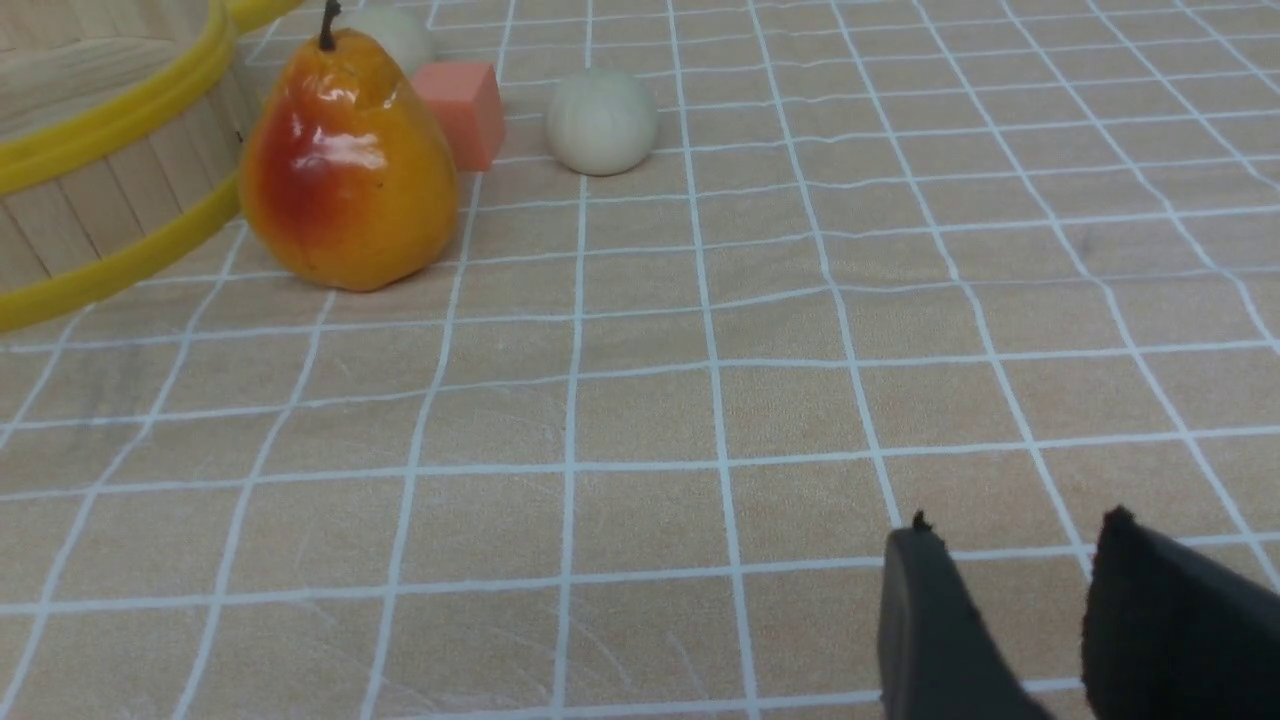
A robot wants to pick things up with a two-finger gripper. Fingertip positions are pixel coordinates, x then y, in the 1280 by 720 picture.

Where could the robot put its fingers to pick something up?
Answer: [[524, 132], [684, 143]]

